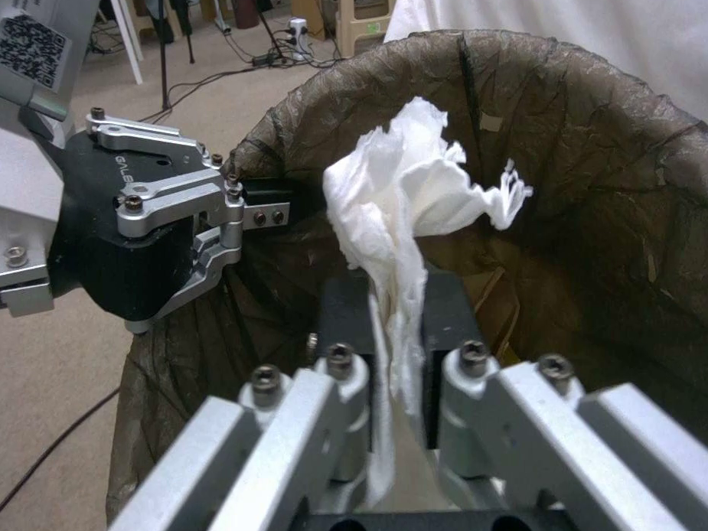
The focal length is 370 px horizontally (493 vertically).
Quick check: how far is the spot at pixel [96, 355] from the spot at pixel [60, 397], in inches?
2.8 inches
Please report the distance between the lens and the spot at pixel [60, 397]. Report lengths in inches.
24.4 inches
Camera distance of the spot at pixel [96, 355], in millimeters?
671 millimeters
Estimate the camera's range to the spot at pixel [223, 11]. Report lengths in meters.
2.239 meters
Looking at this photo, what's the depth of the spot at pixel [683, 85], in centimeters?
32.3 centimeters
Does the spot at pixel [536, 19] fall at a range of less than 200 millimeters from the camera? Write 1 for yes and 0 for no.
0
